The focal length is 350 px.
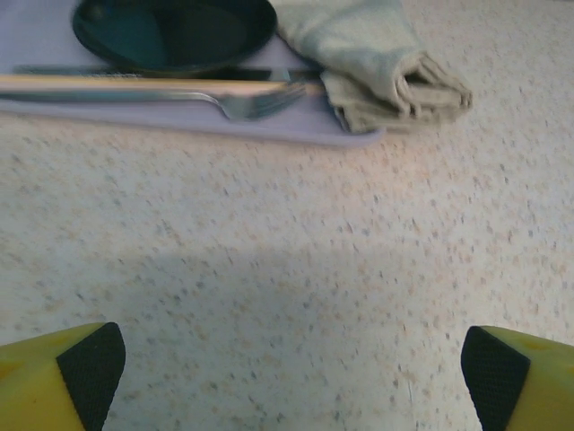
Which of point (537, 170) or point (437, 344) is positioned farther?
point (537, 170)

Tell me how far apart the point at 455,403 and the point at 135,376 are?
0.139 metres

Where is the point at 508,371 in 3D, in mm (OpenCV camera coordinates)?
(50, 35, 78)

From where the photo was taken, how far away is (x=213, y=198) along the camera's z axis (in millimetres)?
202

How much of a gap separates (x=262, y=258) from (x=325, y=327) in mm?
47

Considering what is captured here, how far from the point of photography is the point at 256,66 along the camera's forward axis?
10.45 inches

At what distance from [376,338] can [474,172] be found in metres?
0.138

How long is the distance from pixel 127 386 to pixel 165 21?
263 millimetres

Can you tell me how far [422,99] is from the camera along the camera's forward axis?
0.652 feet

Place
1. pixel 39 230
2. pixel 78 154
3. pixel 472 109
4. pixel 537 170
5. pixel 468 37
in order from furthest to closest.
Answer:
1. pixel 468 37
2. pixel 472 109
3. pixel 537 170
4. pixel 78 154
5. pixel 39 230

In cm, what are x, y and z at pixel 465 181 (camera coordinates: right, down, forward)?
(11.7, -2.2, 22.7)

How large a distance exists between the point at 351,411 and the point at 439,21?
0.364 m

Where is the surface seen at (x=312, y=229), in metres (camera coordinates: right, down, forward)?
(0.014, 0.008, 0.196)

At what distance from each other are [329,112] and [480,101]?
5.21 inches

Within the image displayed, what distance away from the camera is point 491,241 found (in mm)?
203

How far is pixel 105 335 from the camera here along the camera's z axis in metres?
0.089

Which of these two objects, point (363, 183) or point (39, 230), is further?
point (363, 183)

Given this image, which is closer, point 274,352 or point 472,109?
point 274,352

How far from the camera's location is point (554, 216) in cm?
21.8

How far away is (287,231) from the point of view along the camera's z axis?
19.4cm

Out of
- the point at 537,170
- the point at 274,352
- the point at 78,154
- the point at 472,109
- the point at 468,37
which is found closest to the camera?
the point at 274,352

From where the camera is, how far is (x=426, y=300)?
0.179 meters

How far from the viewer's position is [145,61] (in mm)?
237
